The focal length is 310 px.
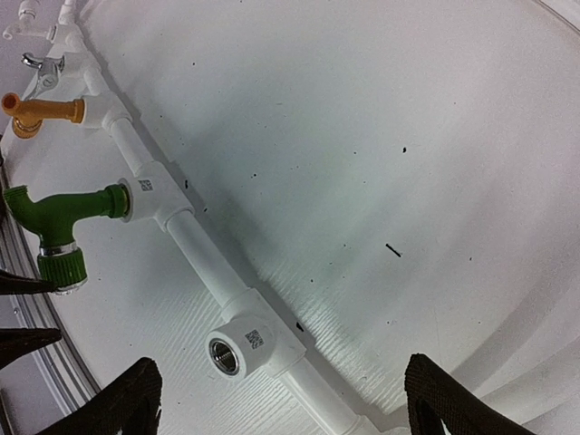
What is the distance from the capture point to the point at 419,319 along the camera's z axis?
200 mm

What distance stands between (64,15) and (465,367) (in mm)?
846

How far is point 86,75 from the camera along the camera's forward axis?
0.347 meters

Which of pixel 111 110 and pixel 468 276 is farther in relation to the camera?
pixel 111 110

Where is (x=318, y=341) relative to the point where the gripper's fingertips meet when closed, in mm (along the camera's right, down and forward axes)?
(24, 41, 128)

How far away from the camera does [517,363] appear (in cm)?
16.7

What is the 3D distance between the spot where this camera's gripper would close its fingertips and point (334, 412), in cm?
12.7

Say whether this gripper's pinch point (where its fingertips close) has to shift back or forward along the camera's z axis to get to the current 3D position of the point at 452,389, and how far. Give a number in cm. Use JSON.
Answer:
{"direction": "back", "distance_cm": 2.7}

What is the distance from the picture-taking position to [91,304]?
310 mm

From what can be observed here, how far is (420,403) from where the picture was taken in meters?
0.081

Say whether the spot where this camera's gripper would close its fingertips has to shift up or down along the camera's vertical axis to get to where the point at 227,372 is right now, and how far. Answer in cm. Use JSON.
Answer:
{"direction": "down", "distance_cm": 5.0}

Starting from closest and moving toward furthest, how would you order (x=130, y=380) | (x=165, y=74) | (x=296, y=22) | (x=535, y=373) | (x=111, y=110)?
(x=130, y=380) → (x=535, y=373) → (x=296, y=22) → (x=111, y=110) → (x=165, y=74)

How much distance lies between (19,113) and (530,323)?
48.5 centimetres

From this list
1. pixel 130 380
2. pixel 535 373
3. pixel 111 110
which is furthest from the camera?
pixel 111 110

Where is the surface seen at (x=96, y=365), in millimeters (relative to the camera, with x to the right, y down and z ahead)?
(-223, 175, 298)

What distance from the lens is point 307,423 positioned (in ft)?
0.699

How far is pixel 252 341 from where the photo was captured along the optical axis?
7.34 inches

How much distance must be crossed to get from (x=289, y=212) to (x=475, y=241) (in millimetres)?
144

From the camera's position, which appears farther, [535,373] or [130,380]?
[535,373]

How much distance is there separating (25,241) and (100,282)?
0.231 metres

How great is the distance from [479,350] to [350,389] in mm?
101

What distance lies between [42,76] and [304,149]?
1.195ft

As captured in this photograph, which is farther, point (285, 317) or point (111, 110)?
point (111, 110)

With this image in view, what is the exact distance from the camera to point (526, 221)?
0.598 feet

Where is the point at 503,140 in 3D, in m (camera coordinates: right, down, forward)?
(0.170, -0.060, 0.195)

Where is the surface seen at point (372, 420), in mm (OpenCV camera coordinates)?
(68, 154, 197)

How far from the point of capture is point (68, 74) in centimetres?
34.1
